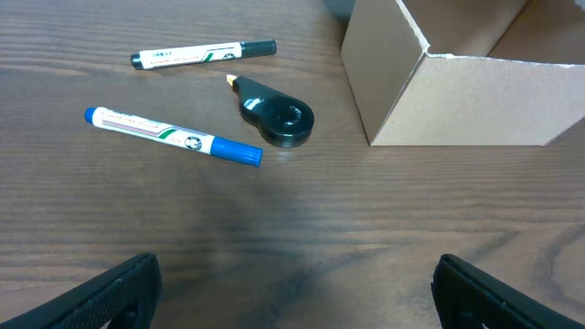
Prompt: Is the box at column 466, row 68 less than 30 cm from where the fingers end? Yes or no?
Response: yes

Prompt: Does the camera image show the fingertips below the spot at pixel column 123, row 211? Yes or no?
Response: Yes.

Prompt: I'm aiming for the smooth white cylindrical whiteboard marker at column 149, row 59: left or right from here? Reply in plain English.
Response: The side of the gripper that the smooth white cylindrical whiteboard marker at column 149, row 59 is on is the left.

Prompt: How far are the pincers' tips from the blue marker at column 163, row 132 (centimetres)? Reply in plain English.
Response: From the end effector fingertips to the blue marker at column 163, row 132 it is 17.4 cm.

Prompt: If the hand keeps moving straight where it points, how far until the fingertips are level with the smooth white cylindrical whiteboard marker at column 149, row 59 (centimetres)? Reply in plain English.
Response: Moving straight along its axis, the tool tip reaches the level of the smooth white cylindrical whiteboard marker at column 149, row 59 after 21.2 cm.

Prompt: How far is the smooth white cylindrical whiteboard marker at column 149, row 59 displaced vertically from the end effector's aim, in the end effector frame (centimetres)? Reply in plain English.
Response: On the wrist cam picture, the smooth white cylindrical whiteboard marker at column 149, row 59 is away from where the fingers aim, vertically, by 4.0 cm up.

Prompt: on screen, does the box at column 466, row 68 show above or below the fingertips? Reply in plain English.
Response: In the photo, the box at column 466, row 68 is above the fingertips.

